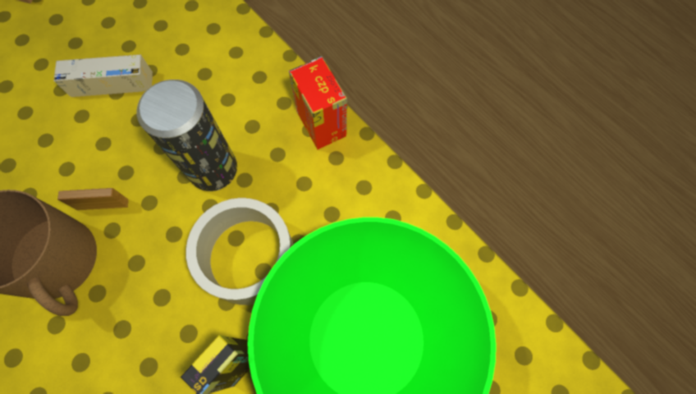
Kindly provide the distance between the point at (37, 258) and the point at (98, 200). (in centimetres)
8.5
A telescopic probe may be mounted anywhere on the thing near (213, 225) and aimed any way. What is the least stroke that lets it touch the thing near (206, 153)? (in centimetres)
3.2
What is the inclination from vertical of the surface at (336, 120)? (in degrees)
0
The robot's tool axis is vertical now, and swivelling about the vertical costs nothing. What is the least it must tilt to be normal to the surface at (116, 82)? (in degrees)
90
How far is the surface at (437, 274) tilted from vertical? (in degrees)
21
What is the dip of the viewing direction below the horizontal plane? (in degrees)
71
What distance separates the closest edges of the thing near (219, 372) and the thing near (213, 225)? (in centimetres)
3.2
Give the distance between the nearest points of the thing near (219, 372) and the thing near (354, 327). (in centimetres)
0.4
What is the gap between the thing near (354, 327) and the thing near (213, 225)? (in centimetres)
1.4
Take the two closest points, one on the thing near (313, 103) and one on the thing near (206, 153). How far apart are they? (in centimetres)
8.2
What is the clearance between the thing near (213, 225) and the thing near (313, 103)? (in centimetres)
8.9
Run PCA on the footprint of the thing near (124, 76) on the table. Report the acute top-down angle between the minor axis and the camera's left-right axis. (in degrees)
83
